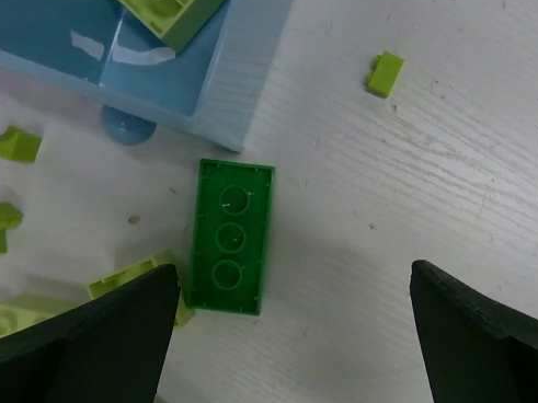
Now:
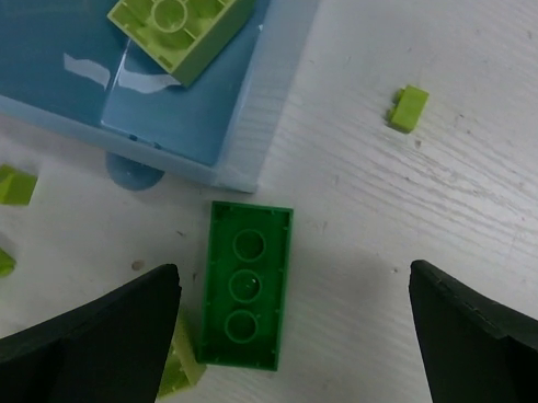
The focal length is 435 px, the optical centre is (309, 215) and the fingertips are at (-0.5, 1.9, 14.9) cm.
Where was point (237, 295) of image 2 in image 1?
[223, 245]
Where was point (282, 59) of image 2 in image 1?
[262, 25]
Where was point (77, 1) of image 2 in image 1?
out of view
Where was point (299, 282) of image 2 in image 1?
[280, 234]
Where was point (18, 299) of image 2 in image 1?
[25, 249]
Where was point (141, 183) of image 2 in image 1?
[134, 138]
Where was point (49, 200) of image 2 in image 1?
[53, 159]
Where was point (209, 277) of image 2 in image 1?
[198, 228]
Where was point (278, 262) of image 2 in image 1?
[261, 216]
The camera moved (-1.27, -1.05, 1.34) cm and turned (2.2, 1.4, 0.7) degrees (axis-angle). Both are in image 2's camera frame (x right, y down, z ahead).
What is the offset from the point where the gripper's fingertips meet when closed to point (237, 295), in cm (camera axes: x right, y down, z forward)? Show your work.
Match in image 1: (223, 245)
Lens distortion: small
Corrected for the turn = (223, 245) rotated by (-2.2, -1.4, -0.7) degrees = (212, 263)
Shift in y = 263 − 295 = -32 px
Pixels from centre = 263 − 215 = 48 px
Depth = (focal length × move down − pixels from centre × move ahead) ÷ shift = (435 × (-1.05) − 48 × 1.34) ÷ (-32) = (-456.75 − 64.32) ÷ (-32) = -521.07 ÷ (-32) = 16.3 cm
Right of the camera = (x − centre x) × depth ÷ focal length = (237 − 309) × 16.3 ÷ 435 = -2.7 cm
Down from the camera = (y − centre y) × depth ÷ focal length = (295 − 215) × 16.3 ÷ 435 = 3.0 cm
Offset = (right, down, depth) − fingertips = (-2.7, 3.0, 16.3) − (-0.5, 1.9, 14.9) = (-2.2, 1.1, 1.4) cm
Between the fingers? maybe
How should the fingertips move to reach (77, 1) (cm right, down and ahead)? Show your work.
Match in image 1: out of view, so can't triangulate
Depth ≈ 14.0 cm
Right of the camera ≈ -7.6 cm
Down from the camera ≈ -7.0 cm
Offset = (right, down, depth) − fingertips = (-7.6, -7.0, 14.0) − (-0.5, 1.9, 14.9) = (-7.1, -8.9, -0.9) cm
Between the fingers? no
